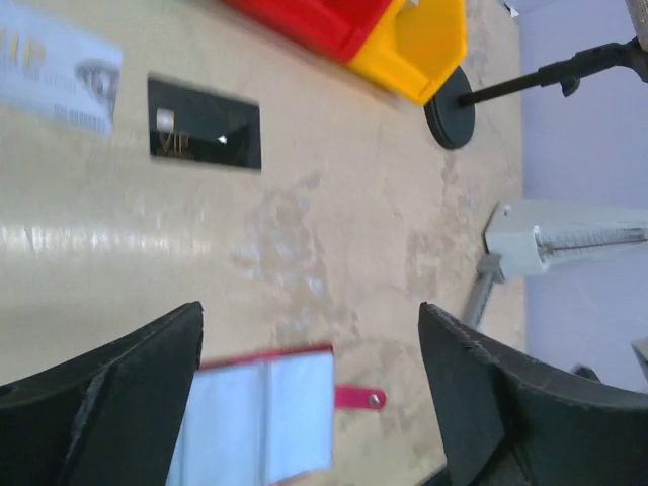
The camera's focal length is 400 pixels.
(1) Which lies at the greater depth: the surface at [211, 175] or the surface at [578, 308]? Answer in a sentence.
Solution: The surface at [578, 308], it's more distant.
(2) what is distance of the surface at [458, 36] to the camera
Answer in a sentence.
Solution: That's 38.6 cm.
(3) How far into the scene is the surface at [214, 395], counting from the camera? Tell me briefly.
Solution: Looks like 25.7 cm.
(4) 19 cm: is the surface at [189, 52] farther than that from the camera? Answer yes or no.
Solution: yes
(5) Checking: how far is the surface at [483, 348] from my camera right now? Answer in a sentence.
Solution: It's about 9.8 cm away.
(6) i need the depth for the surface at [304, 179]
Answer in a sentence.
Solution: I'd estimate 33.5 cm.
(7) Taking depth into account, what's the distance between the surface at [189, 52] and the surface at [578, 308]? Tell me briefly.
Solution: Around 70.6 cm.
